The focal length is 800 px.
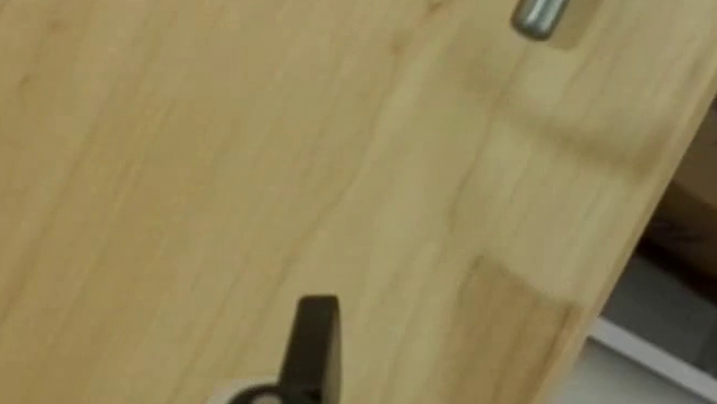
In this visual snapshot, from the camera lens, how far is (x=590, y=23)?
9.33 inches

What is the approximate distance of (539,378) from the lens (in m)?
0.225

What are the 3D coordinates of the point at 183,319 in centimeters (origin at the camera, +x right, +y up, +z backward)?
(-5.9, -4.0, -27.4)

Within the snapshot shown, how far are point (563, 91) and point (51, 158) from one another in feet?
0.626

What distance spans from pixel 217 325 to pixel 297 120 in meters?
0.073

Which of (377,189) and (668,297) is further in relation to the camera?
(668,297)

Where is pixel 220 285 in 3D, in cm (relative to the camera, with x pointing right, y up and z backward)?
(-4.6, -2.8, -27.0)

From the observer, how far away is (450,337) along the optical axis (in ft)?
0.775

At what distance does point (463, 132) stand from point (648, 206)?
5.9cm

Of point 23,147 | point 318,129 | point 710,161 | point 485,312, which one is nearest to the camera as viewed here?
point 485,312

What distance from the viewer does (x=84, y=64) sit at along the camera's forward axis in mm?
312

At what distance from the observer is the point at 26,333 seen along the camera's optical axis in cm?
30.1

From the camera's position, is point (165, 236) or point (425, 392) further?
point (165, 236)

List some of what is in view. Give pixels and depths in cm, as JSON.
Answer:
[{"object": "door", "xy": [199, 126], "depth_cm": 28.5}]

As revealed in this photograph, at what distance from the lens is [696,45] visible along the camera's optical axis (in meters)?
0.226

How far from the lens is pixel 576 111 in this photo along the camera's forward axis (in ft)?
0.767

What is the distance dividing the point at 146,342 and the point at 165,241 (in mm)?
35

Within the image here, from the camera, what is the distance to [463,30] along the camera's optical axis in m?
0.252
